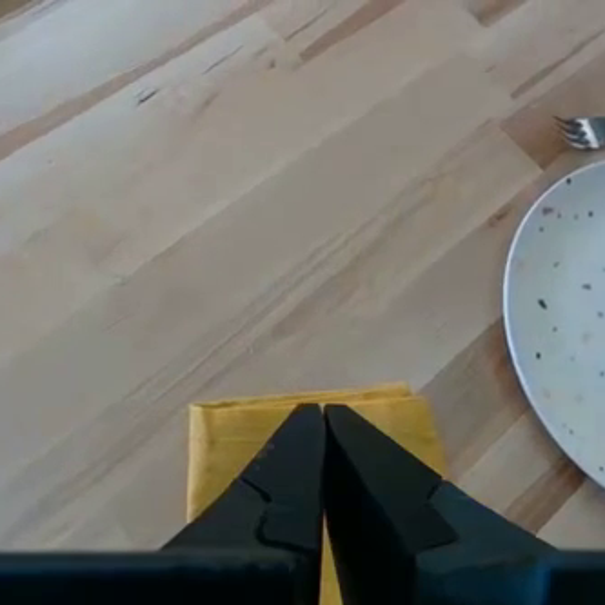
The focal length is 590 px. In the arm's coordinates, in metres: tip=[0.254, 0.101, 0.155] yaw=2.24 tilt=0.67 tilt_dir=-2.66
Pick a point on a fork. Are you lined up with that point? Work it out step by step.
Fork: pixel (591, 133)
Where the gripper would land if it went straight down: (252, 484)
Gap right in the picture ~ 0.204 m
Gap up in the picture ~ 0.205 m
Picture right, in the arm's axes = (cos(yaw), sin(yaw)) = (cos(2.24), sin(2.24)) = (-0.620, 0.784)
Picture up, in the arm's axes = (-sin(yaw), cos(yaw)) = (-0.784, -0.620)
Move = gap right * picture right + gap up * picture up = 0.204 * (-0.620, 0.784) + 0.205 * (-0.784, -0.620) = (-0.287, 0.033) m
New position = tip + move = (0.254, 0.101) + (-0.287, 0.033) = (-0.033, 0.134) m
Length of the move = sqrt((-0.287)**2 + 0.033**2) = 0.289 m
Lined up (within 0.02 m)? 0.289 >= 0.02, so no
